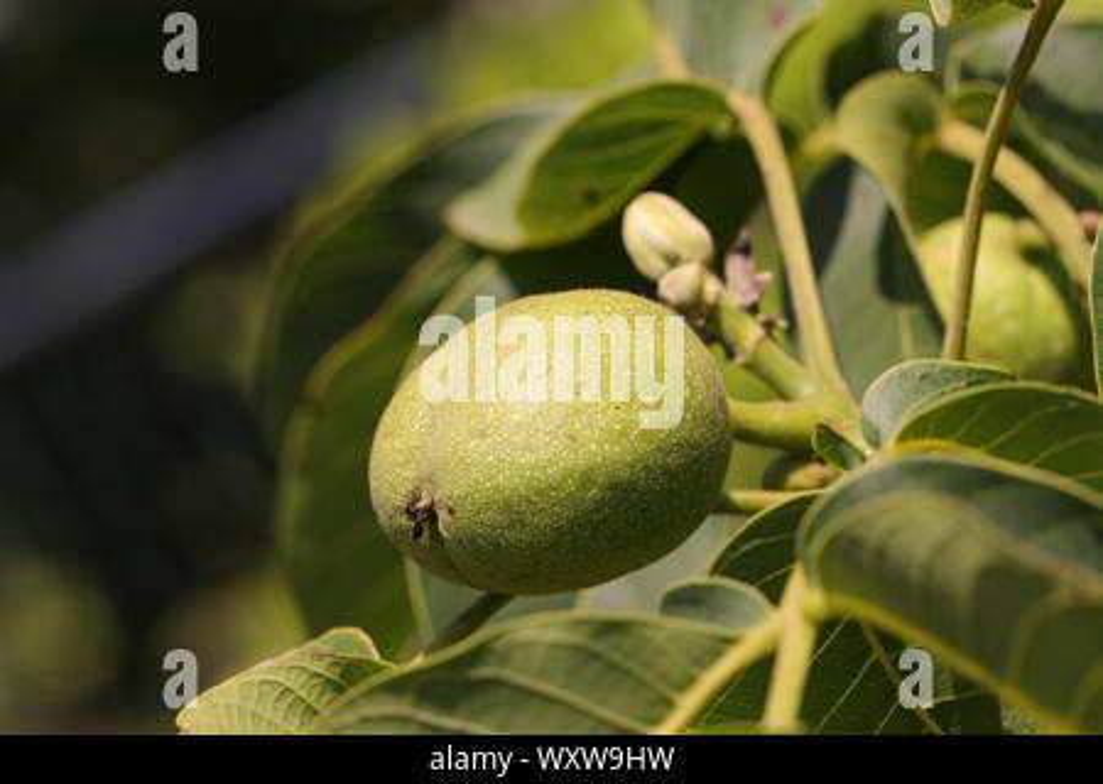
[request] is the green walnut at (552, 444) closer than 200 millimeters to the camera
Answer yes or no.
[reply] no
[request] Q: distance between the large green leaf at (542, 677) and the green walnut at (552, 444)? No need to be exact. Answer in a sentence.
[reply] Between the large green leaf at (542, 677) and the green walnut at (552, 444), the distance is 33 millimeters.
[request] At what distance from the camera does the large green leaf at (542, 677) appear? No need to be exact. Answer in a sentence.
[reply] The range from the camera to the large green leaf at (542, 677) is 244 millimeters.
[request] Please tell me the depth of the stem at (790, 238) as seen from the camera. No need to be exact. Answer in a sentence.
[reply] The camera sees the stem at (790, 238) at a depth of 323 millimeters.
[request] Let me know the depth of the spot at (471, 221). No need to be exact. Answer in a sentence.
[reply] Measured from the camera, the spot at (471, 221) is 364 millimeters away.
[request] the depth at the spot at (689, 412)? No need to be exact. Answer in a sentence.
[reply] In camera coordinates, the spot at (689, 412) has a depth of 271 millimeters.
